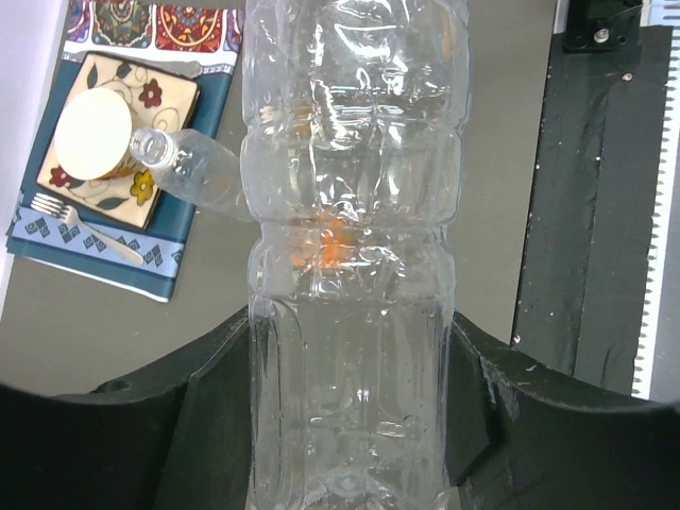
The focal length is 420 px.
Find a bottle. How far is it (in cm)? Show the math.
Position in the image: (189, 165)
Opposite edges: (181, 199), (210, 139)
Apparent span = √((210 - 181)² + (199 - 139)²) = 67 px
Real span ≈ 6.1 cm
Depth = focal length × real span / apparent span = 420 × 6.1 / 67 = 38.2 cm
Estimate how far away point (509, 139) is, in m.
0.457
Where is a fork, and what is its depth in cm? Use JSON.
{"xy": [46, 204], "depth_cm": 59.7}
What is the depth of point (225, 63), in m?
0.548
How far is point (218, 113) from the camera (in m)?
0.546
